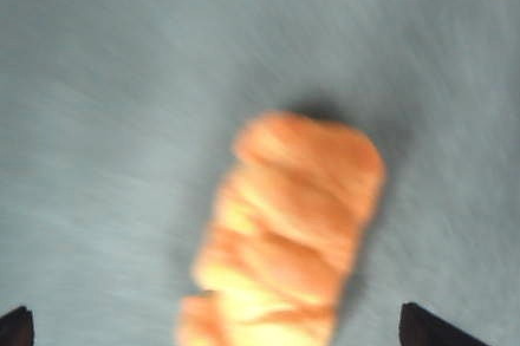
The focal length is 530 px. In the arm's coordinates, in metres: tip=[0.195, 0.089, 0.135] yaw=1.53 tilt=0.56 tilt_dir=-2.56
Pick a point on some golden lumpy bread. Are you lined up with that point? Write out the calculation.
Golden lumpy bread: pixel (297, 201)
Going straight down, the gripper lands at: (289, 290)
Offset right in the image ~ 0.003 m
Offset up in the image ~ 0.033 m
Image right, in the arm's axes = (cos(yaw), sin(yaw)) = (cos(1.53), sin(1.53)) = (0.041, 0.999)
Image up, in the arm's axes = (-sin(yaw), cos(yaw)) = (-0.999, 0.041)
Move = offset right * image right + offset up * image up = 0.003 * (0.041, 0.999) + 0.033 * (-0.999, 0.041) = (-0.033, 0.004) m
New position = tip + move = (0.195, 0.089) + (-0.033, 0.004) = (0.162, 0.093) m
Distance to move = sqrt((-0.033)**2 + 0.004**2) = 0.033 m
Lined up (within 0.02 m)? 0.033 >= 0.02, so no
